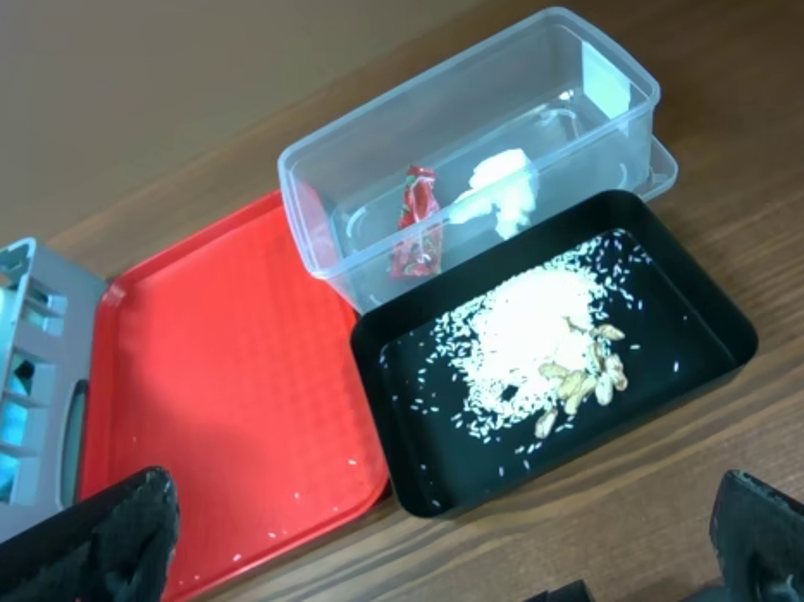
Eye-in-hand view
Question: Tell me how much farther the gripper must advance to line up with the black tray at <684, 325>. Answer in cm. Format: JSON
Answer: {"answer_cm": 30.2}

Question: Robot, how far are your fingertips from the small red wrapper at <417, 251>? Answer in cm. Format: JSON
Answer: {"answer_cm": 36.6}

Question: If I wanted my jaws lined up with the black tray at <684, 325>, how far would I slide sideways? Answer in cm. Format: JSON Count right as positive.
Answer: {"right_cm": 18.0}

